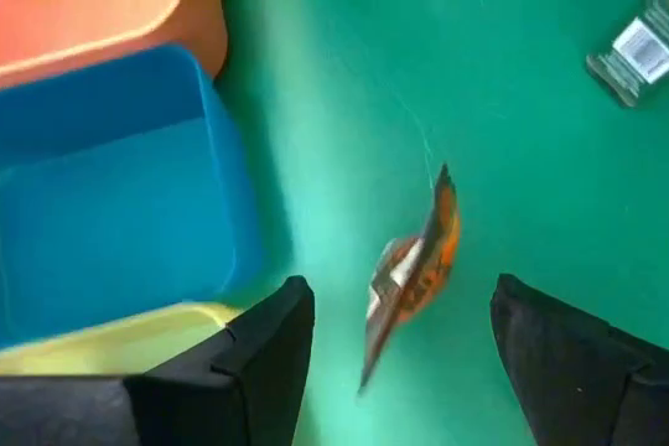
Q1. the depth at the blue bin seen at column 112, row 212, in millimeters?
A1. 254 mm

Q2. Find the left/right offset of the blue bin seen at column 112, row 212 relative to the tips of the gripper. [millimeters]
A2. left: 172 mm

